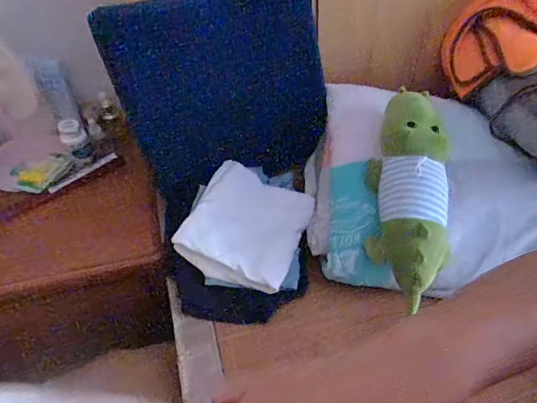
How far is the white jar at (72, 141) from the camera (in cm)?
96.5
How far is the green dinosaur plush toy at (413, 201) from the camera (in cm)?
74.4
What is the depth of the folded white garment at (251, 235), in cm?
83.2
